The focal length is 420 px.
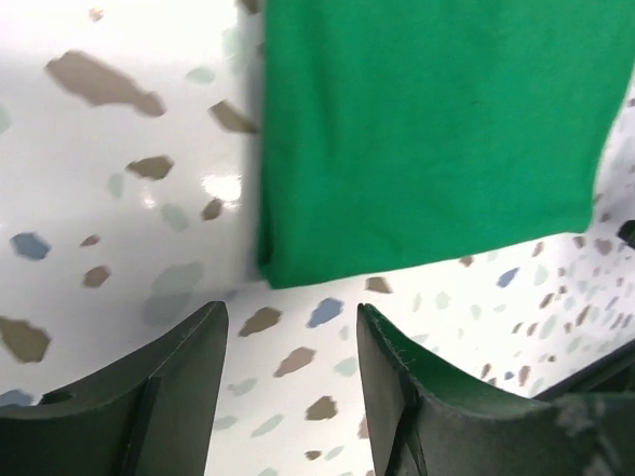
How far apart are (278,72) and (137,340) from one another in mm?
105

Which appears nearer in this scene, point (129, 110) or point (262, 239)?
point (129, 110)

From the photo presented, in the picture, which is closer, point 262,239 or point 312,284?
point 262,239

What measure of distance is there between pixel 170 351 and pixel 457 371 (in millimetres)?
63

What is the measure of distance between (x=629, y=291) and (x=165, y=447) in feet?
1.388

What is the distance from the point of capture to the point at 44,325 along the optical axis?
131 millimetres

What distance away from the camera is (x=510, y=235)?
23.9 centimetres

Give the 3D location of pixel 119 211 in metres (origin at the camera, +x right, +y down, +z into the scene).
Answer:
(-0.063, -0.009, 0.132)

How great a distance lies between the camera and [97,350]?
142 mm

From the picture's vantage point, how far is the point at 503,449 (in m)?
0.046

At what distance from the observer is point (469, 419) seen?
47 millimetres

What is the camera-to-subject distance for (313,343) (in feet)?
0.636

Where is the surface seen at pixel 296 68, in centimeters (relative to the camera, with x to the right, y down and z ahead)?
(-0.7, -5.7, 14.2)

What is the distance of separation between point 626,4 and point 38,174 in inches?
11.20

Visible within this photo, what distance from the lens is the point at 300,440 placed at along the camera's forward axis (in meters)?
0.211

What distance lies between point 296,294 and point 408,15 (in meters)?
0.118

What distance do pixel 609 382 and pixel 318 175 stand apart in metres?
0.391

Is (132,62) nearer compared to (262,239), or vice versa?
(132,62)

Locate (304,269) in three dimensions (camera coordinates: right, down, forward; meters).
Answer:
(-0.005, 0.013, 0.169)

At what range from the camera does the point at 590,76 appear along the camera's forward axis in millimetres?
227

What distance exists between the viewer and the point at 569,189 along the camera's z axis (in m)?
0.254

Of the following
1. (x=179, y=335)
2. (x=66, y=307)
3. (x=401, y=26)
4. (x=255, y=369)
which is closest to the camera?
(x=179, y=335)

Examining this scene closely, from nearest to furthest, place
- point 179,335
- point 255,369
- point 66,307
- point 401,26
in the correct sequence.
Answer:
point 179,335 → point 66,307 → point 401,26 → point 255,369
